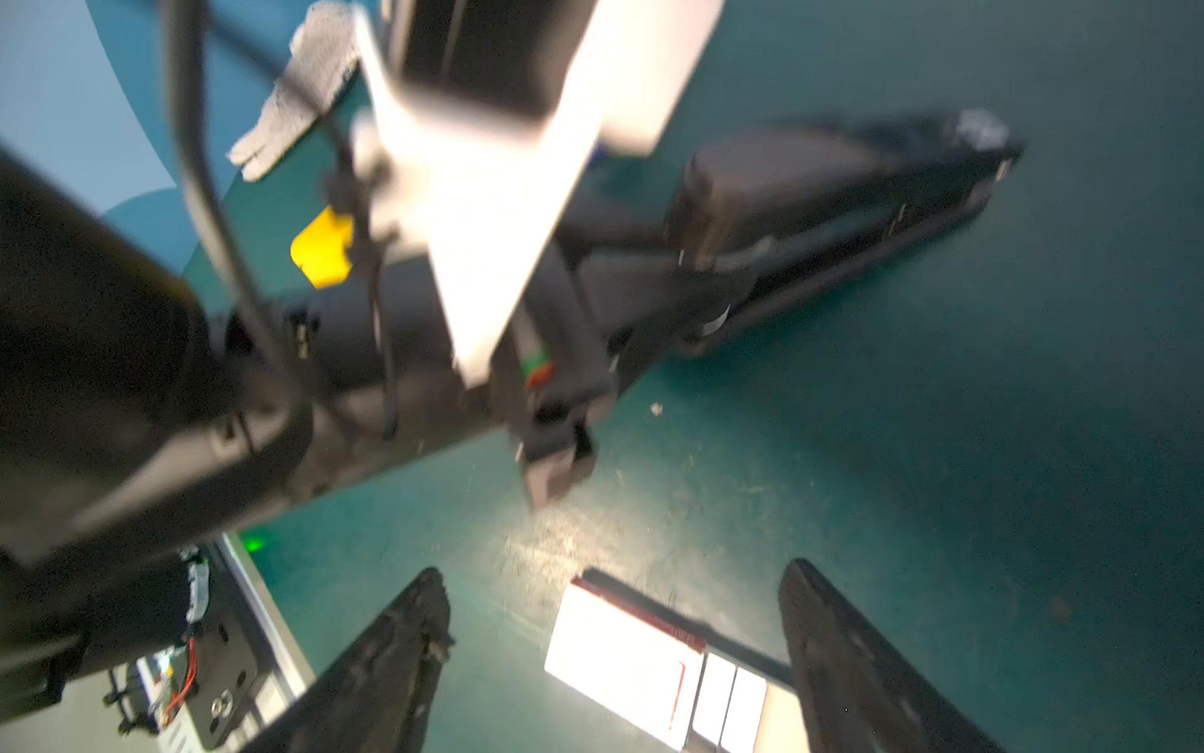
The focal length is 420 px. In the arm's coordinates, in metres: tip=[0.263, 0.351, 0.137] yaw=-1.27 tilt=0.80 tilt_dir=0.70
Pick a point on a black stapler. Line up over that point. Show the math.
Black stapler: at (847, 189)
Going straight down, the gripper lands at: (695, 518)
Error right in the image ≈ 0.065 m
Error up in the image ≈ 0.095 m
Image right, in the arm's axes = (cos(yaw), sin(yaw)) = (cos(-1.27), sin(-1.27)) = (0.296, -0.955)
Image up, in the arm's axes = (-sin(yaw), cos(yaw)) = (0.955, 0.296)
Move = error right * image right + error up * image up = 0.065 * (0.296, -0.955) + 0.095 * (0.955, 0.296) = (0.110, -0.034) m
Goal = tip + move = (0.263, 0.351) + (0.110, -0.034) = (0.373, 0.317) m
Distance to move = sqrt(0.110^2 + (-0.034)^2) = 0.115 m
Lined up before moving (within 0.02 m)? 0.115 >= 0.02, so no
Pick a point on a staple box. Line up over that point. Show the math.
Staple box: at (625, 659)
Going straight down, the gripper lands at: (695, 518)
Error right in the image ≈ -0.033 m
Error up in the image ≈ -0.057 m
Image right, in the arm's axes = (cos(yaw), sin(yaw)) = (cos(-1.27), sin(-1.27)) = (0.296, -0.955)
Image up, in the arm's axes = (-sin(yaw), cos(yaw)) = (0.955, 0.296)
Move = error right * image right + error up * image up = -0.033 * (0.296, -0.955) + (-0.057) * (0.955, 0.296) = (-0.064, 0.015) m
Goal = tip + move = (0.263, 0.351) + (-0.064, 0.015) = (0.199, 0.366) m
Distance to move = sqrt((-0.064)^2 + 0.015^2) = 0.066 m
Lined up before moving (within 0.02 m)? 0.066 >= 0.02, so no
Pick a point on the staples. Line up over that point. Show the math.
Staples: at (729, 706)
Going straight down, the gripper lands at: (695, 518)
Error right in the image ≈ 0.010 m
Error up in the image ≈ -0.071 m
Image right, in the arm's axes = (cos(yaw), sin(yaw)) = (cos(-1.27), sin(-1.27)) = (0.296, -0.955)
Image up, in the arm's axes = (-sin(yaw), cos(yaw)) = (0.955, 0.296)
Move = error right * image right + error up * image up = 0.010 * (0.296, -0.955) + (-0.071) * (0.955, 0.296) = (-0.065, -0.031) m
Goal = tip + move = (0.263, 0.351) + (-0.065, -0.031) = (0.198, 0.320) m
Distance to move = sqrt((-0.065)^2 + (-0.031)^2) = 0.072 m
Lined up before moving (within 0.02 m)? 0.072 >= 0.02, so no
